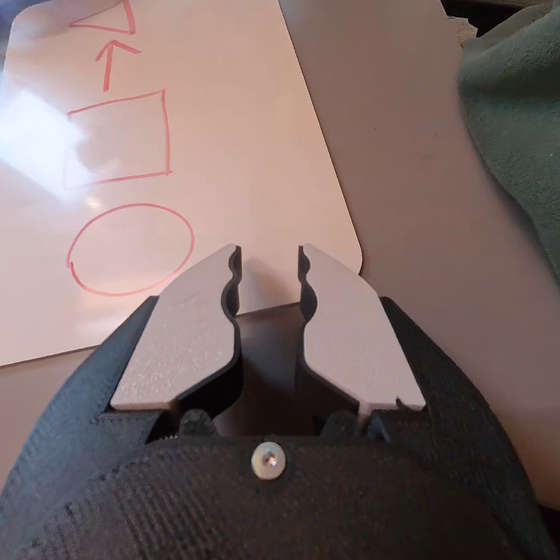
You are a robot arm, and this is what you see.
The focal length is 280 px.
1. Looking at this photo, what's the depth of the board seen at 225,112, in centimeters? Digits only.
18.7
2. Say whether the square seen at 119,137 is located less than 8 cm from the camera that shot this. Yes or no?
no
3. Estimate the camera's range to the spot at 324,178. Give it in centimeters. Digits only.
16.6
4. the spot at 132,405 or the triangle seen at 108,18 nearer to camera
spot at 132,405
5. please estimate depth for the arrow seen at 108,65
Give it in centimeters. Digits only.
20.9
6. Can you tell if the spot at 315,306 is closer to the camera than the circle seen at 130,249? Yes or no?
yes
